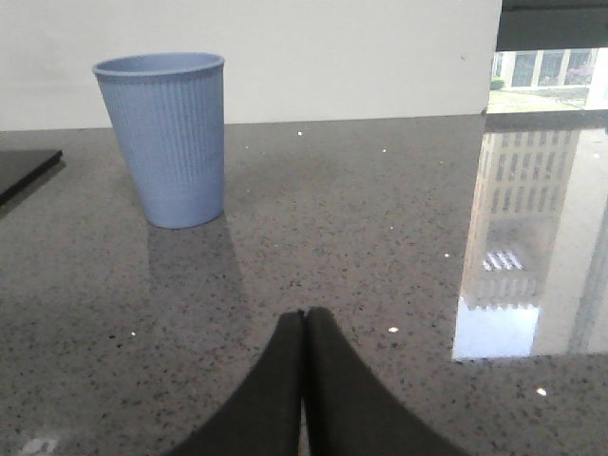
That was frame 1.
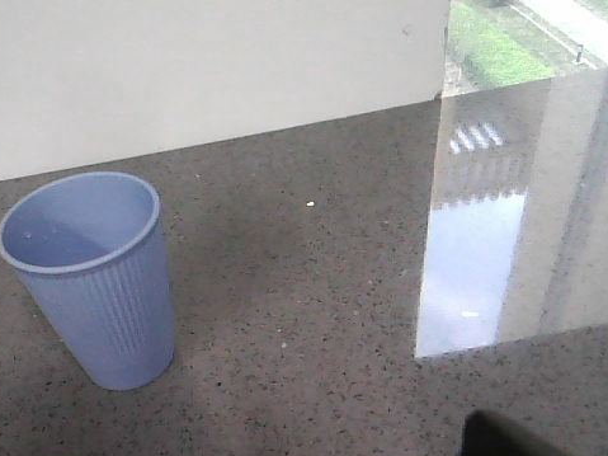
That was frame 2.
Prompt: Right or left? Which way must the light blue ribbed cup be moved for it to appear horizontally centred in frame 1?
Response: right

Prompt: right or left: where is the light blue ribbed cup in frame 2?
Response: left

